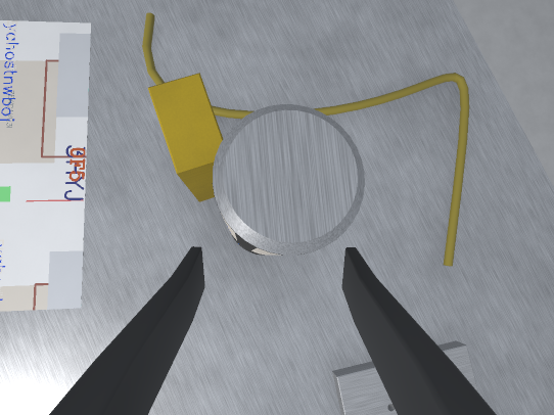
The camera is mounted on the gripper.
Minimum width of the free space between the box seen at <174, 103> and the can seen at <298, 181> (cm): 0.4
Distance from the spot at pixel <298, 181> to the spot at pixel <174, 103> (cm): 8.6
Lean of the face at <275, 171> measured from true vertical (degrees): 90
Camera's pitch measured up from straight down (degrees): 10
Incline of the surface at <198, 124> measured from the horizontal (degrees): 0
